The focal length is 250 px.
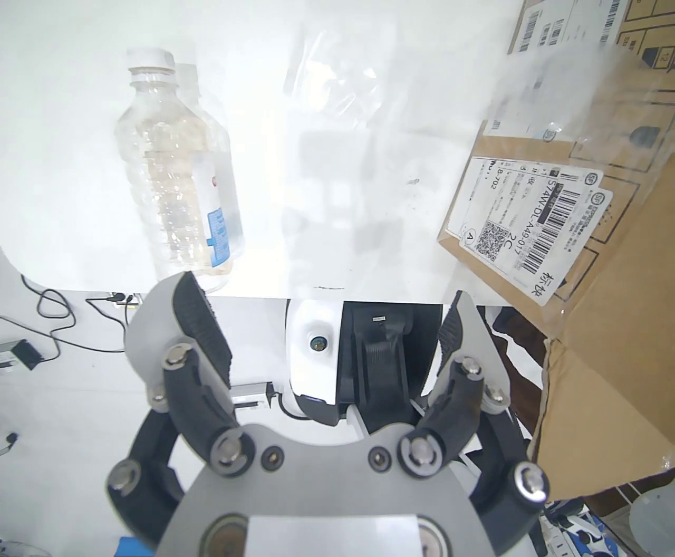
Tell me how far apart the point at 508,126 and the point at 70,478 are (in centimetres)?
265.9

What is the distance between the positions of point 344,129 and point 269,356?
1143mm

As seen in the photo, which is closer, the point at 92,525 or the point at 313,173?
the point at 313,173

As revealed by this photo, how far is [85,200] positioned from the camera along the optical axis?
0.741 ft

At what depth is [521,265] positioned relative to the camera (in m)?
0.177

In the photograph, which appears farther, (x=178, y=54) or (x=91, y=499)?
(x=91, y=499)

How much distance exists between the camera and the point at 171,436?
0.080m

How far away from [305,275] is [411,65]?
0.219 meters

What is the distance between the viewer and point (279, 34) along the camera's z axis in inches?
7.12

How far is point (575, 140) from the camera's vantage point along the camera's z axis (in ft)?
0.467

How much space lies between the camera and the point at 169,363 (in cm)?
8.1

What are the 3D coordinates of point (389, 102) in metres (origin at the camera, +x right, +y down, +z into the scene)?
(0.054, -0.155, 0.212)

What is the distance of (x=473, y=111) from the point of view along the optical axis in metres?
0.222

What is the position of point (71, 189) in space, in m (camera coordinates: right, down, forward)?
(-0.241, -0.086, 0.219)

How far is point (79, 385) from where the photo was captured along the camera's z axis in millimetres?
1131

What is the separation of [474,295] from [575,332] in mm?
208

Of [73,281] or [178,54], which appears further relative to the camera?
[73,281]
